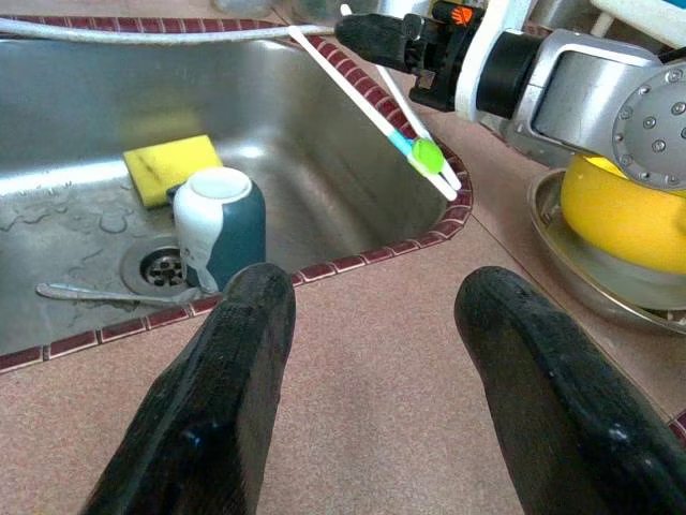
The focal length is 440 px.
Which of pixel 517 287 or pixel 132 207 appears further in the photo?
pixel 132 207

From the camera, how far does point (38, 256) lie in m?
0.38

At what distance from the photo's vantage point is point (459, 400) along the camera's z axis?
200 mm

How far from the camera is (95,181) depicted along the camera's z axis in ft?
1.46

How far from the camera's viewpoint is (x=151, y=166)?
1.484 ft

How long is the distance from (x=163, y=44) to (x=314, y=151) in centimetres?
18.3

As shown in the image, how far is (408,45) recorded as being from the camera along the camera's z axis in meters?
0.27

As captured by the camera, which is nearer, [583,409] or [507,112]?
[583,409]

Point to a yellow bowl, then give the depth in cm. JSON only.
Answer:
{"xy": [627, 220], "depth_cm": 23.1}

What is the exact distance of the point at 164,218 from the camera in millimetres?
442

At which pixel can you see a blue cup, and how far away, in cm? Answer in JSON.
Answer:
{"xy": [221, 229], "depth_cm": 35.7}

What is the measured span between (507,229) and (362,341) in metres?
0.15

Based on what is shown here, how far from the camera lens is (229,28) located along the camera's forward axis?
17.21 inches

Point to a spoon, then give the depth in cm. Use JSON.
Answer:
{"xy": [107, 295], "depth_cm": 37.1}

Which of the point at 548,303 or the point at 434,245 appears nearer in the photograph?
the point at 548,303

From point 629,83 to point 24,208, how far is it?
1.606 ft

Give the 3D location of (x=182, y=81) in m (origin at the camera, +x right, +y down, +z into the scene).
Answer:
(-0.165, -0.179, 0.435)

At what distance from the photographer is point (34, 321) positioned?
1.112 ft

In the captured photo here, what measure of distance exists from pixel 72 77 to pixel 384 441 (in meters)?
0.41

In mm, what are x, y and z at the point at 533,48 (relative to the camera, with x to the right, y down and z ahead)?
(106, -117, 240)
